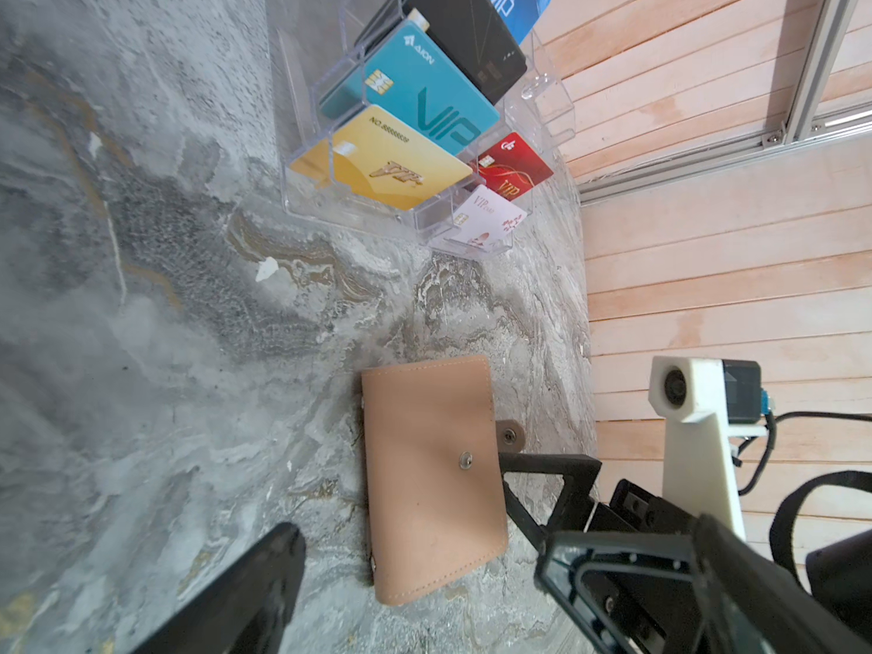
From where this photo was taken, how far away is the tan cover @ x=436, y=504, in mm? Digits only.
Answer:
205
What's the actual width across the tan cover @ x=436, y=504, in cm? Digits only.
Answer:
7.5
